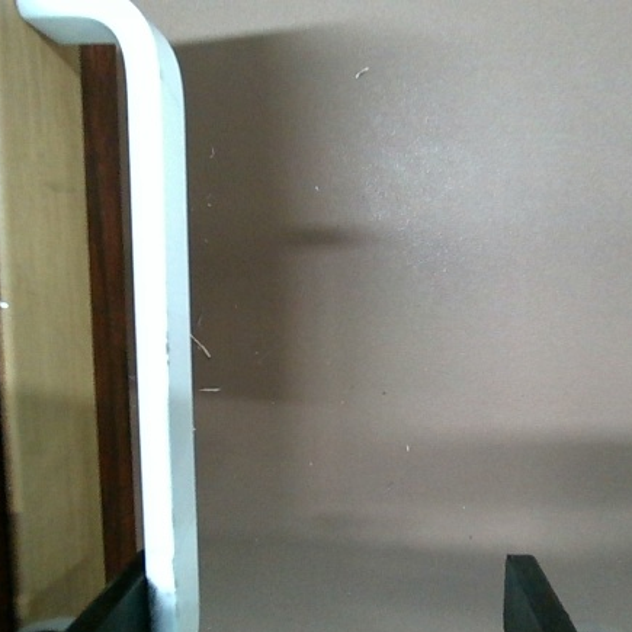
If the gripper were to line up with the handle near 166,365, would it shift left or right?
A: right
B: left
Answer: B
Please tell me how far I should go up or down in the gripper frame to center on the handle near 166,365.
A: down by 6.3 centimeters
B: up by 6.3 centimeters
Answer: B
